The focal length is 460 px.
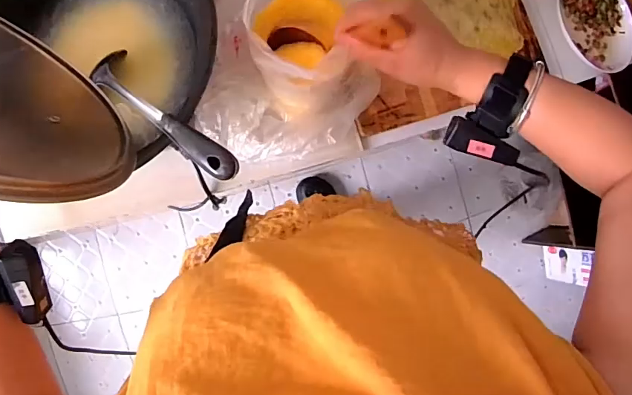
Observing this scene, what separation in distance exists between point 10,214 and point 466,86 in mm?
641

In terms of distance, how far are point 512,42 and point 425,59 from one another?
1.343 ft

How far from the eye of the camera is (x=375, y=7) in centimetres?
36.0

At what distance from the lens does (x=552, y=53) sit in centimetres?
73.0

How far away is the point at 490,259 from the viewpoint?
1.465m

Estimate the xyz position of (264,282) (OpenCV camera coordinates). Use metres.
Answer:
(-0.034, 0.058, 0.307)

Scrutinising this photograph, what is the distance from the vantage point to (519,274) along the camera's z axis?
1417 millimetres

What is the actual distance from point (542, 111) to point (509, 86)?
0.036 meters

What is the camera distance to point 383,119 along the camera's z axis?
2.219 ft

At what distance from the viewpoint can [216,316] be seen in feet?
0.954

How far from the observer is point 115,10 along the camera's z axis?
0.555 meters

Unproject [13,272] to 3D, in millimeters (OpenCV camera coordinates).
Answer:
(-228, 67, 294)

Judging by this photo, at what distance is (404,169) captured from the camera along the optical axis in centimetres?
142.8

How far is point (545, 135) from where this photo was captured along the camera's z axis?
0.345 metres

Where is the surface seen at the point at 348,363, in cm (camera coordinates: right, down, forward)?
(2.0, 9.1, 24.0)
